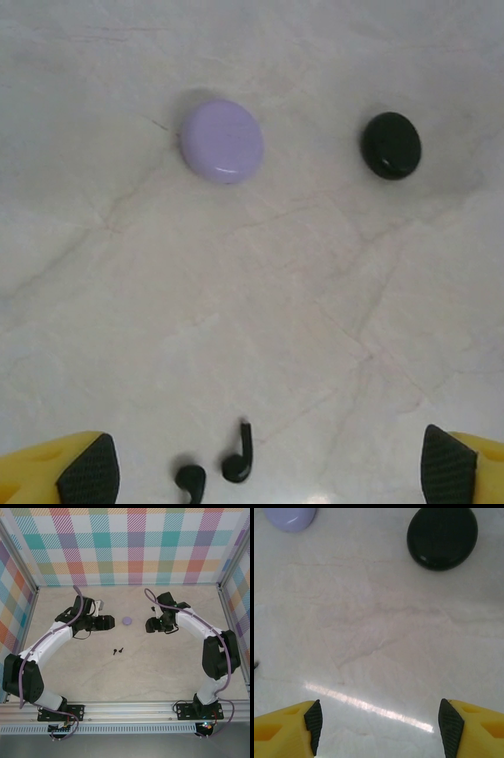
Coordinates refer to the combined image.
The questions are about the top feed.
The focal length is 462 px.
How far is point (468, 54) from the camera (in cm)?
41.0
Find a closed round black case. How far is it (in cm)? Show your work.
Position in the image: (391, 146)
Edges: (368, 123), (414, 169)
Span in the image = √((414 - 368)² + (169 - 123)²) = 65 px
True span ≈ 4.8 cm
Distance from the camera = focal length · true span / span in the image = 462 · 4.8 / 65 = 34.1 cm
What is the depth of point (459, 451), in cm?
7.7
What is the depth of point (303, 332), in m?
0.294
